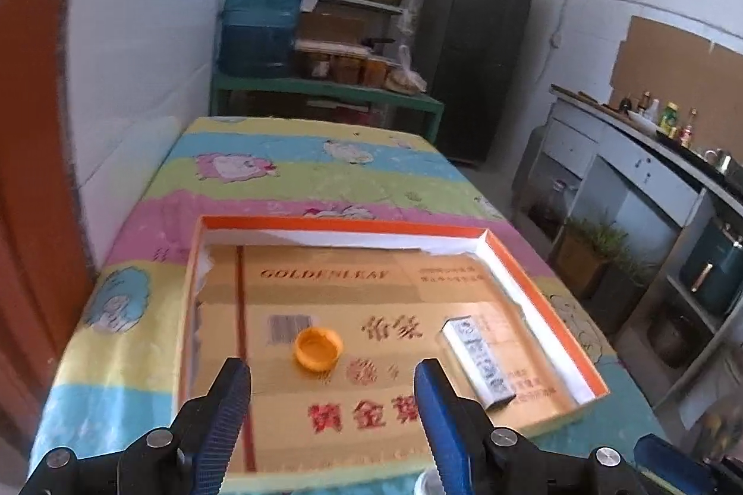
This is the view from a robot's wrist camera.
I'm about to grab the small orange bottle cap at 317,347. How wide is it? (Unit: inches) 1.3 in.
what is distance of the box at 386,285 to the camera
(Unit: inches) 12.7 in.
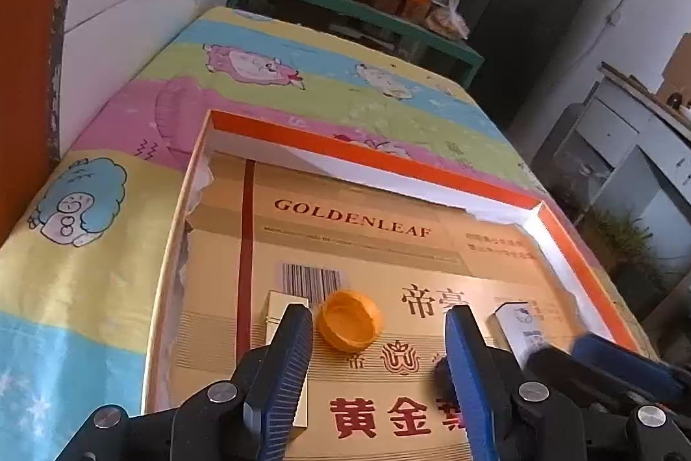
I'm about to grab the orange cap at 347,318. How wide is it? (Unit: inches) 1.2 in.
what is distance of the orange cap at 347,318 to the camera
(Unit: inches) 7.4 in.
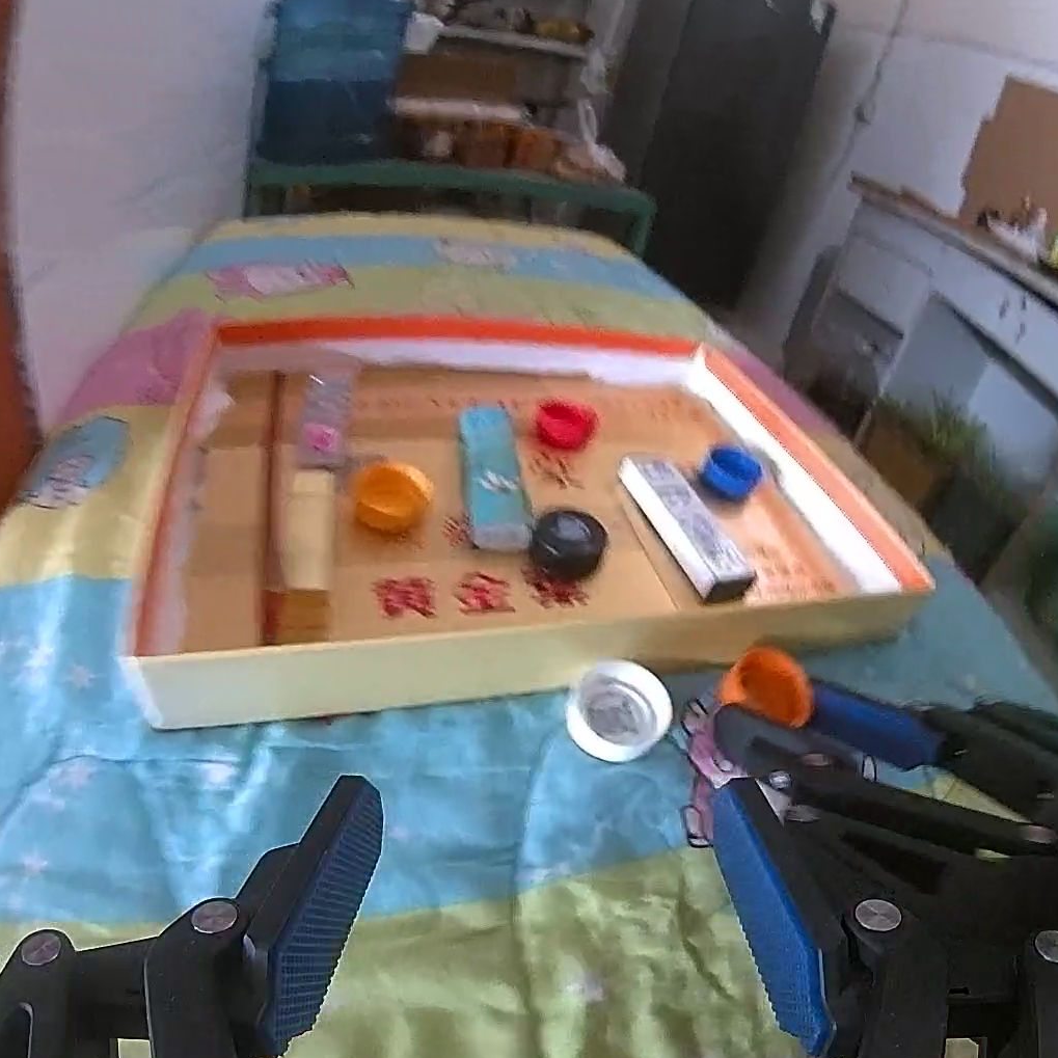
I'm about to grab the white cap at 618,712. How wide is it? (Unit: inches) 1.2 in.
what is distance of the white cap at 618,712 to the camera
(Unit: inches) 7.8 in.
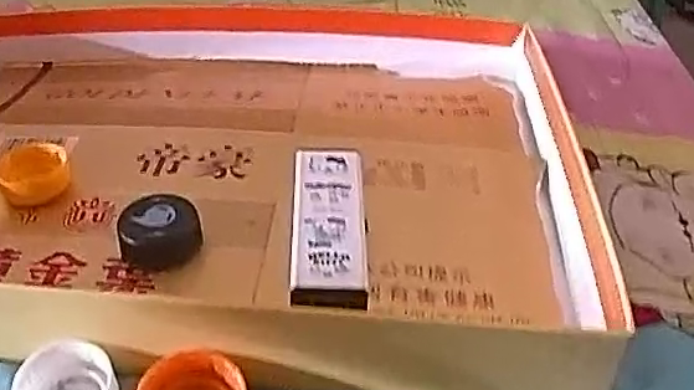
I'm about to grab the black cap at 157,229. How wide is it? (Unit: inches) 1.1 in.
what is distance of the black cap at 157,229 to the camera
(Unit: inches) 10.5 in.
